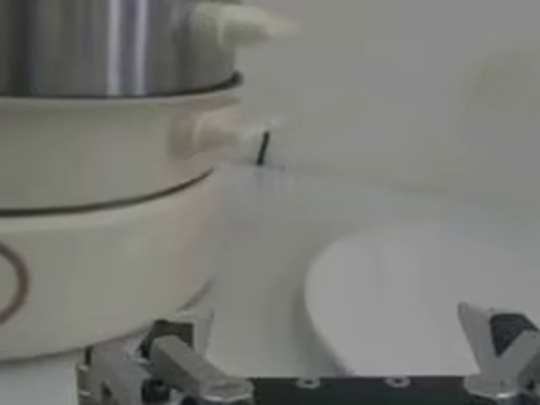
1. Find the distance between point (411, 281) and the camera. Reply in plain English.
Looking through the camera, point (411, 281) is about 46.4 centimeters away.
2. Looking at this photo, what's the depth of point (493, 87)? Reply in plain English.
Along the camera's viewing axis, point (493, 87) is 68.8 centimeters out.
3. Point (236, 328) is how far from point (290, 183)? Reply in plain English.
The Euclidean distance from point (290, 183) to point (236, 328) measures 32.0 centimeters.
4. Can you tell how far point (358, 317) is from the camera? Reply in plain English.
Along the camera's viewing axis, point (358, 317) is 40.7 centimeters out.
